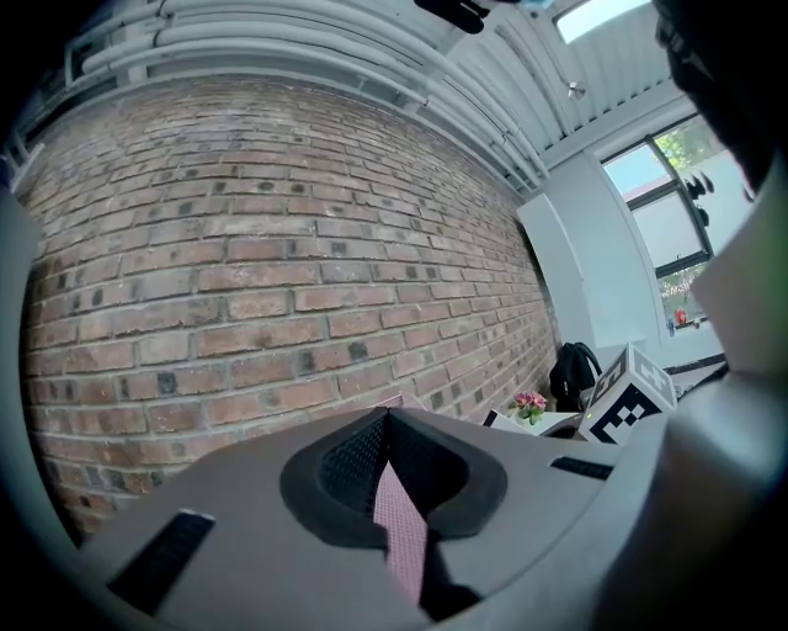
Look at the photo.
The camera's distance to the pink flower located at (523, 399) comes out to 489 mm.
